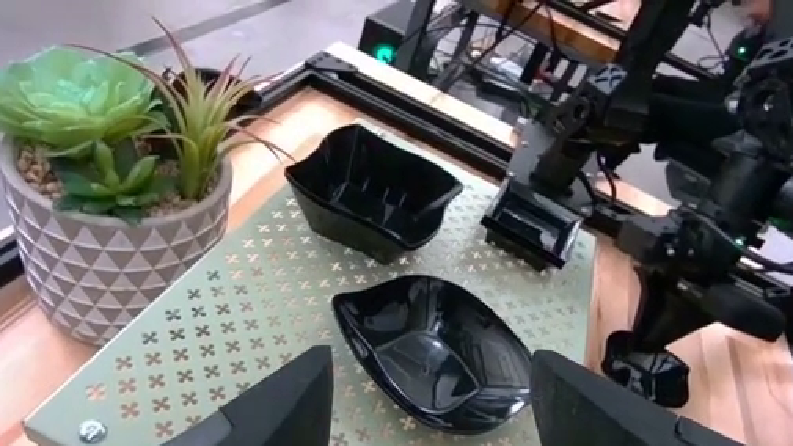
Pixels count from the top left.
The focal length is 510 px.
### distance gripper fingertips→the deeper black plate at (443,355)?
a) 13 cm
b) 26 cm
c) 51 cm
a)

### Does the small green potted plant appear on the right-hand side relative to the gripper?
a) No
b) Yes
a)

### How far in front of the tool tip does the small green potted plant sit along the tool axis, ignoring sideways offset?
a) 18 cm
b) 13 cm
a)

